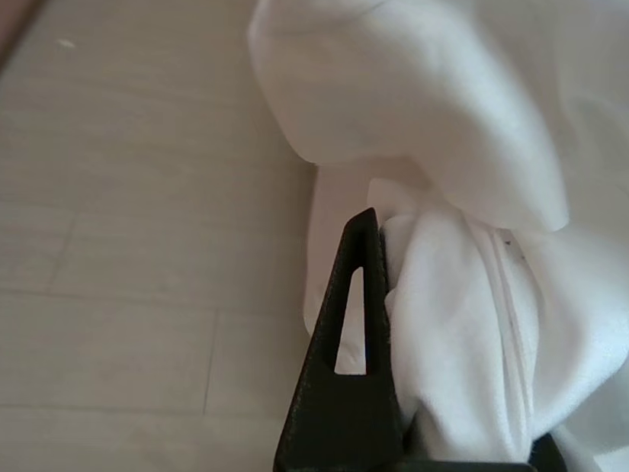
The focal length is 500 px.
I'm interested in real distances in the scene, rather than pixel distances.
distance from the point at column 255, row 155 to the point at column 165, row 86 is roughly 31.0 cm
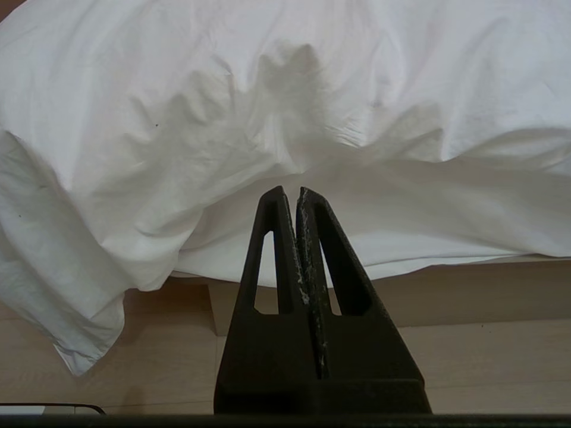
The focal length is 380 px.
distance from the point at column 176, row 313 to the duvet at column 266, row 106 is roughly 60.3 cm
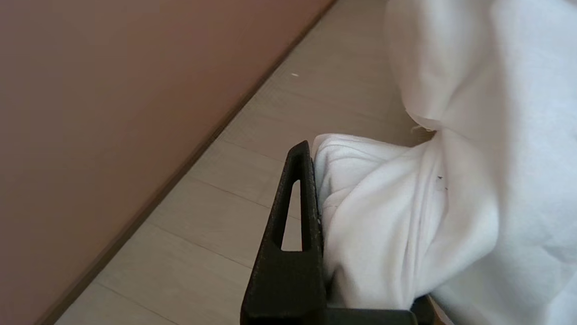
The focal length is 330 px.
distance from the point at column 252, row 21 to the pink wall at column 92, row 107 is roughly 64.8 cm
